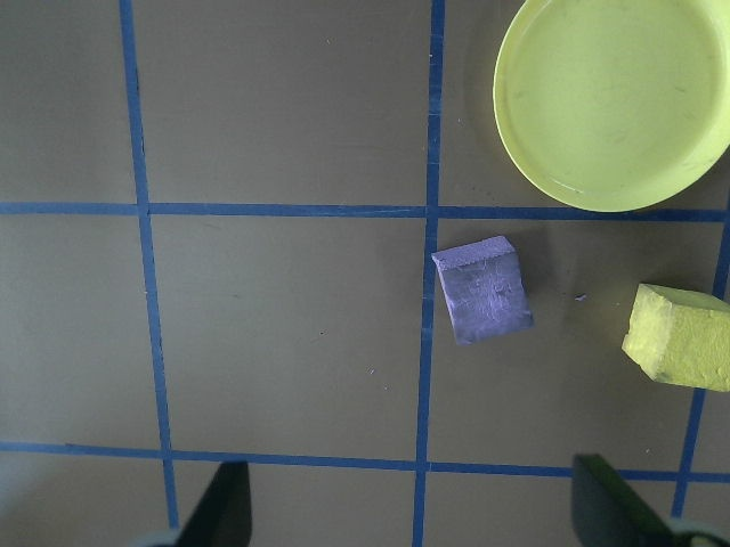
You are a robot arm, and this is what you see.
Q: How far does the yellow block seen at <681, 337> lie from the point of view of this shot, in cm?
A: 38.5 centimeters
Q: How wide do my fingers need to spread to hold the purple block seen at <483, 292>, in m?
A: 0.058 meters
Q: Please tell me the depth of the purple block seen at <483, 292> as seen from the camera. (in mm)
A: 392 millimeters
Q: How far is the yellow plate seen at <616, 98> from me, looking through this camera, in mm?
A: 400 millimeters
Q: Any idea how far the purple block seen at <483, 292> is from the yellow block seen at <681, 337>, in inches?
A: 5.8 inches
